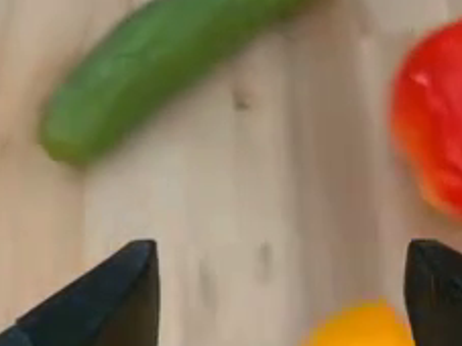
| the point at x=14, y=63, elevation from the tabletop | 0.0cm |
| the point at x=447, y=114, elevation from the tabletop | 5.6cm |
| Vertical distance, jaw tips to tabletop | 16.4cm |
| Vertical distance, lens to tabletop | 27.3cm |
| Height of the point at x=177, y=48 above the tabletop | 3.3cm |
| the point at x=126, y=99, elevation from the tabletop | 2.8cm |
